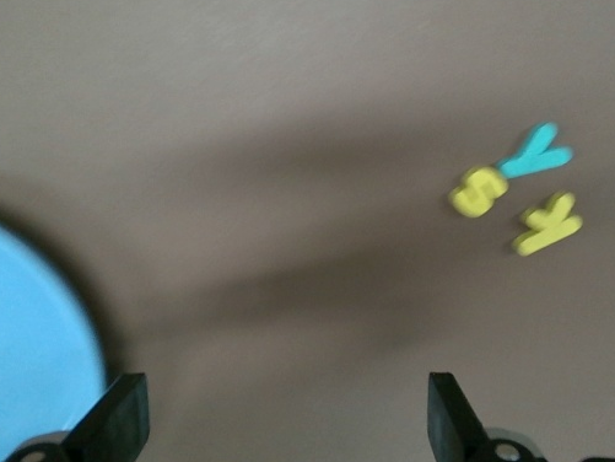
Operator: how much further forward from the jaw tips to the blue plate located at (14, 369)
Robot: About 9.0cm along the axis.
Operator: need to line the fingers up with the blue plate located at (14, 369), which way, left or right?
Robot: Easy: left.
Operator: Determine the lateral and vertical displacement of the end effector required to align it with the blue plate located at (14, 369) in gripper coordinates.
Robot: The gripper should go 15.7cm to the left and 3.6cm down.
